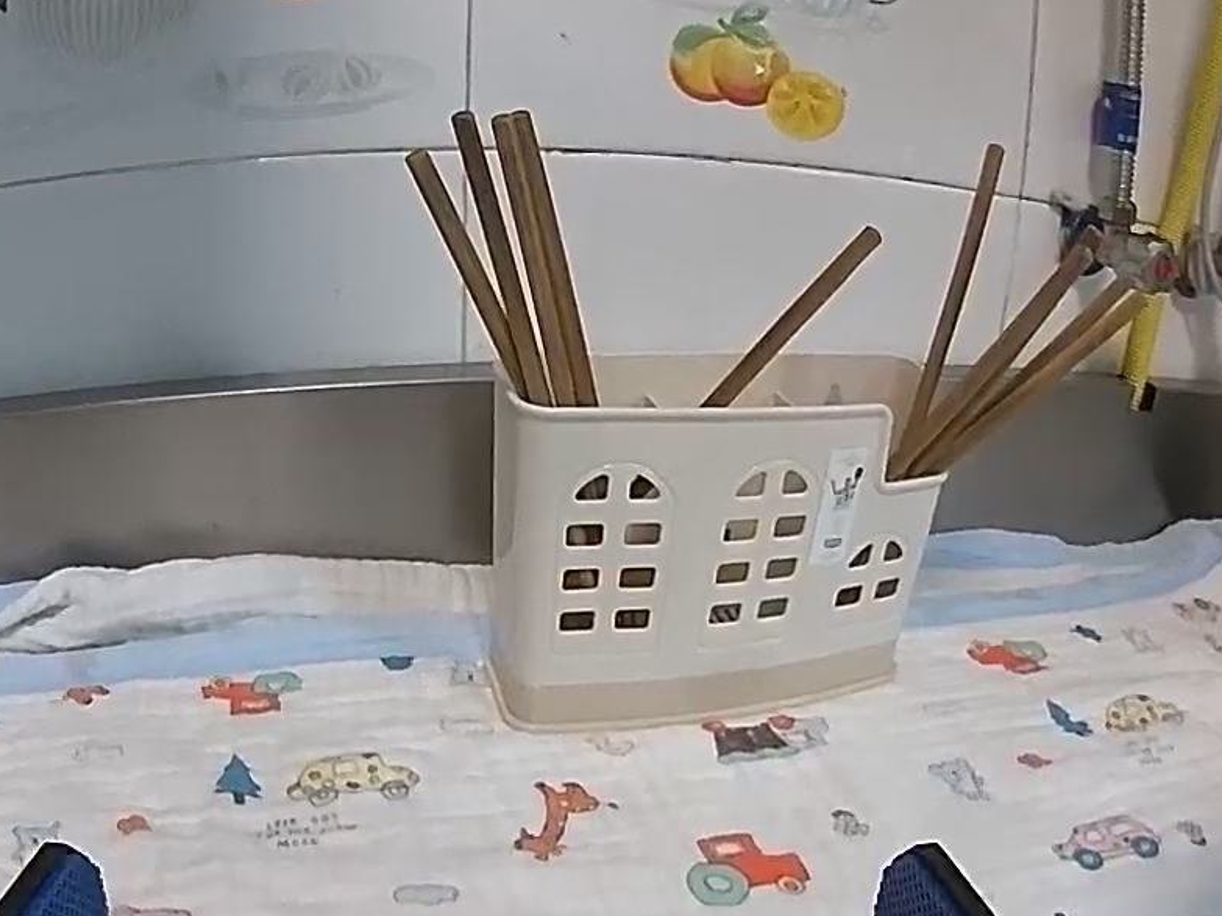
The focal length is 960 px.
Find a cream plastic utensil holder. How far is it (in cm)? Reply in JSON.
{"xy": [692, 560], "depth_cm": 37.0}
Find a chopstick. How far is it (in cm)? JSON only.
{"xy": [804, 306], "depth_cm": 30.6}
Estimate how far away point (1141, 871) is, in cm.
31.3
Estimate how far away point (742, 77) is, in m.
0.427
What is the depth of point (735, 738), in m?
0.397
